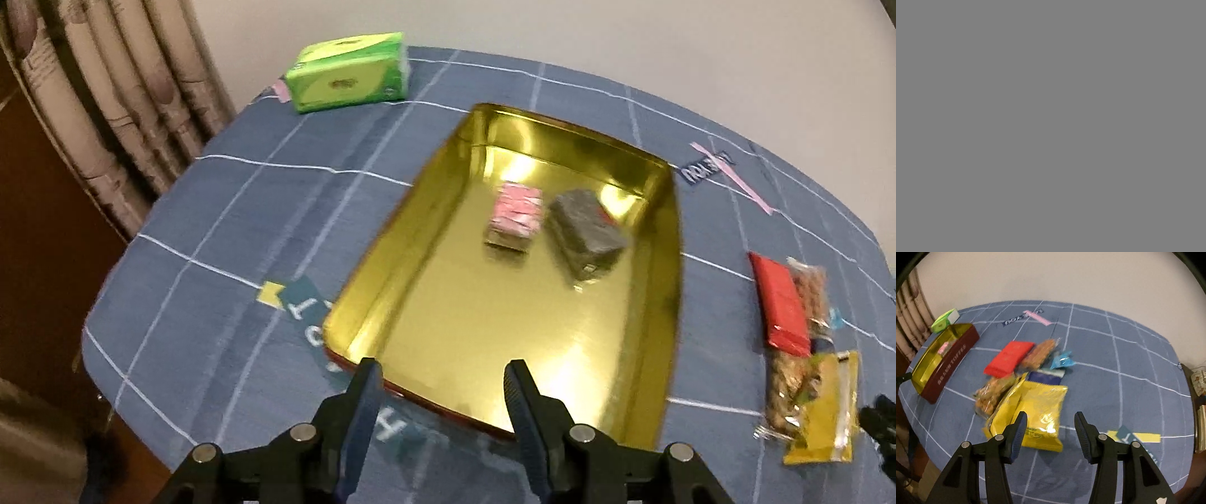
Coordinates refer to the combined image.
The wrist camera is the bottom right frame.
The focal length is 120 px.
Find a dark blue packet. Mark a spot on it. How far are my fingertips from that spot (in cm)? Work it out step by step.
Where the fingertips would meet: pixel (1051, 416), depth ≈ 12.9 cm
Dark blue packet: pixel (1045, 378), depth ≈ 19.6 cm
Ahead = object depth − fingertip depth = 19.6 − 12.9 = 6.7 cm
Right of the fingertips ≈ -1.0 cm
Down from the fingertips ≈ -4.6 cm
Distance = √(ahead² + right² + down²) = √(6.7² + (-1.0)² + (-4.6)²) = 8.2 cm
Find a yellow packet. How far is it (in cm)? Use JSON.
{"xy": [1037, 409], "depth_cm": 15.1}
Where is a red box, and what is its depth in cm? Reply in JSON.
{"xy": [1010, 357], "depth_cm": 21.0}
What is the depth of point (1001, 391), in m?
0.164
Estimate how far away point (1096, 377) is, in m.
0.215
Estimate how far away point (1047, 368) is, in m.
0.207
